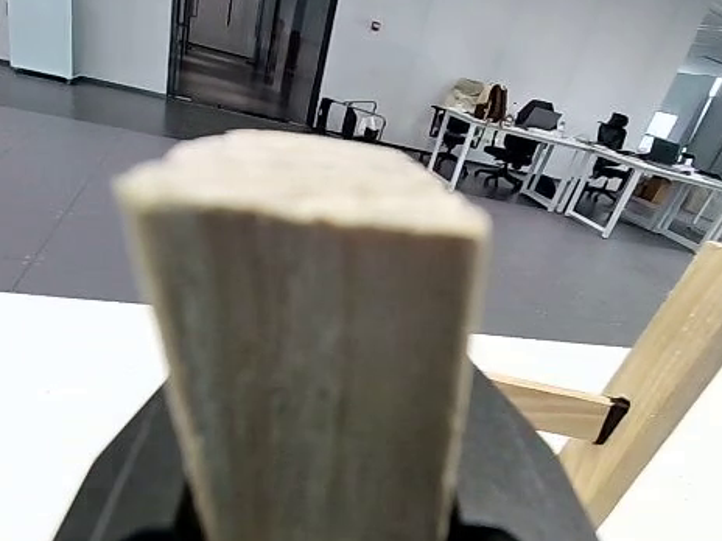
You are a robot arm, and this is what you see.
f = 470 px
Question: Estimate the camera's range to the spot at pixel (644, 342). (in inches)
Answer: 9.4

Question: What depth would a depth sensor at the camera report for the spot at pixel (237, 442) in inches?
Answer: 2.0

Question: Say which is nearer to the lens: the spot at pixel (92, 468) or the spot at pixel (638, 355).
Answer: spot at pixel (92, 468)

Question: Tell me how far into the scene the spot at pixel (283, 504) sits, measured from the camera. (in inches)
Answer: 2.1

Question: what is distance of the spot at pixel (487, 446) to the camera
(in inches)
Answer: 2.4

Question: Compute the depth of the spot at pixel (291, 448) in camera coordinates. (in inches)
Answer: 2.0

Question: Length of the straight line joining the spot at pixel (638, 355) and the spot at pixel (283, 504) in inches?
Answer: 9.5

